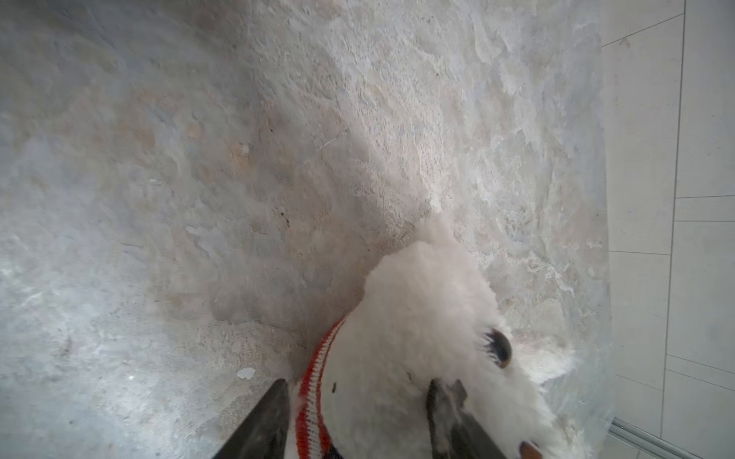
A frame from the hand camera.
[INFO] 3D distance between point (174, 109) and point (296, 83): 0.063 m
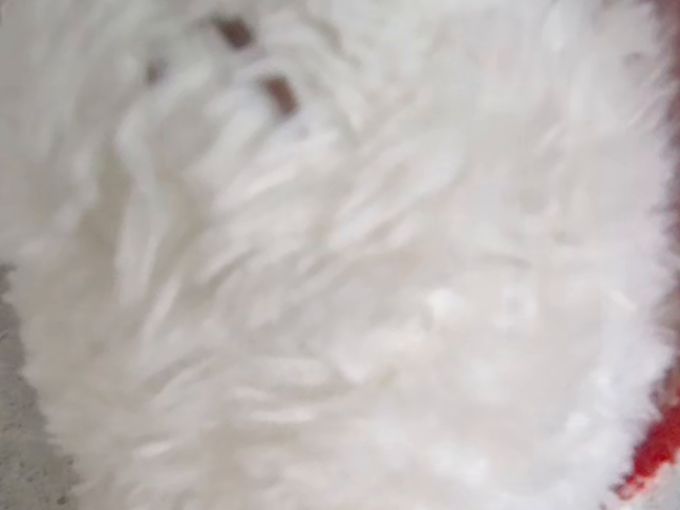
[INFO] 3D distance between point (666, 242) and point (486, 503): 0.037 m
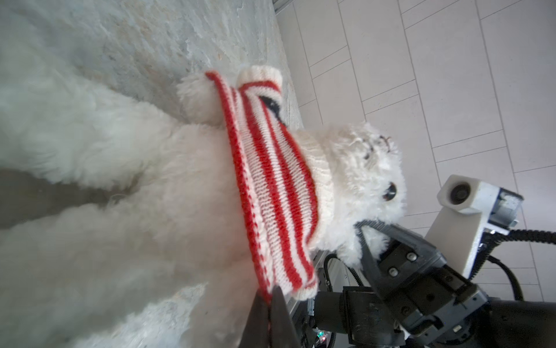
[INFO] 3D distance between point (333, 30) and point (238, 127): 0.662 m
